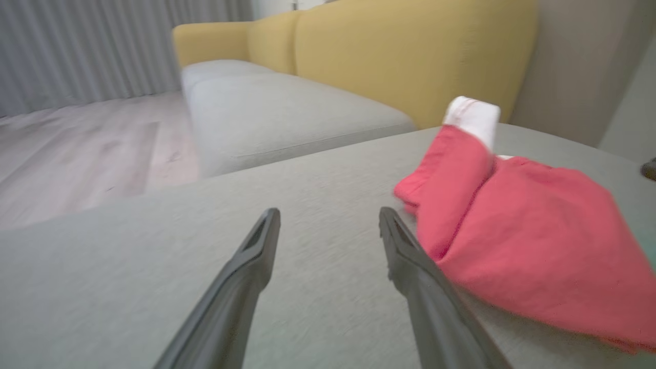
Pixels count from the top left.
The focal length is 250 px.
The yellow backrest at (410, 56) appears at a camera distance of 71.3cm.
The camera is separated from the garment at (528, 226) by 14.7cm.
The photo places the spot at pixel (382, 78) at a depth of 83.6cm.
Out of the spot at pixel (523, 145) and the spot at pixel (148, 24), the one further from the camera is the spot at pixel (148, 24).
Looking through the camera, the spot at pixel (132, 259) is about 20.8cm away.
